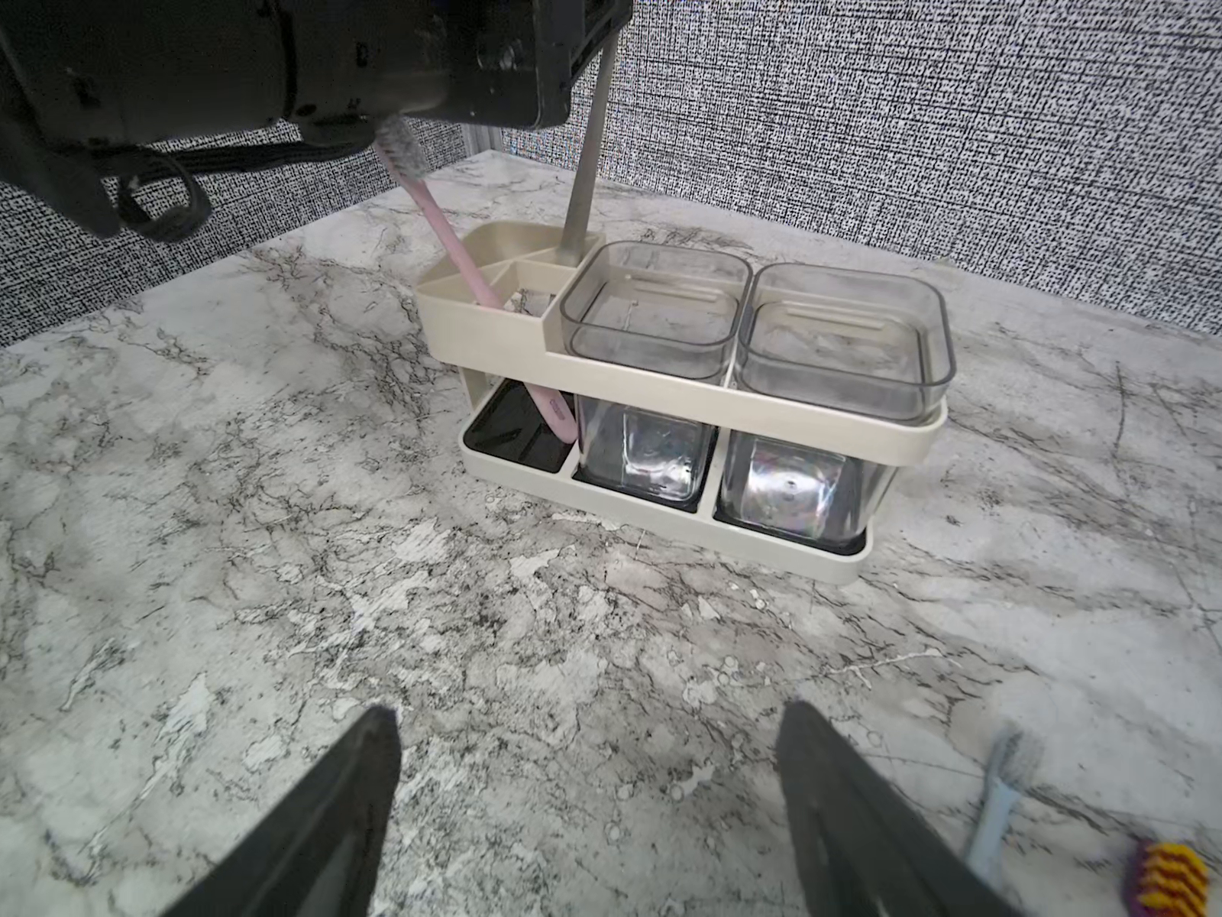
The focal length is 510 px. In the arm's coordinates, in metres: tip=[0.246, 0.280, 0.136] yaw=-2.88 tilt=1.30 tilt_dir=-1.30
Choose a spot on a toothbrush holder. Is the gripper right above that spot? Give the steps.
Toothbrush holder: at (479, 333)
Where the gripper would land: (609, 887)
Gap right in the picture ≈ -0.052 m
Gap up in the picture ≈ 0.166 m
Picture right, in the arm's axes = (cos(yaw), sin(yaw)) = (cos(-2.88), sin(-2.88)) = (-0.966, -0.259)
Picture up, in the arm's axes = (-sin(yaw), cos(yaw)) = (0.259, -0.966)
Move = gap right · picture right + gap up · picture up = -0.052 · (-0.966, -0.259) + 0.166 · (0.259, -0.966) = (0.093, -0.147) m
Target = tip + move = (0.246, 0.280) + (0.093, -0.147) = (0.339, 0.133) m
Distance to move = √(0.093² + (-0.147)²) = 0.174 m
Lined up (within 0.02 m)? 0.174 ≥ 0.02, so no
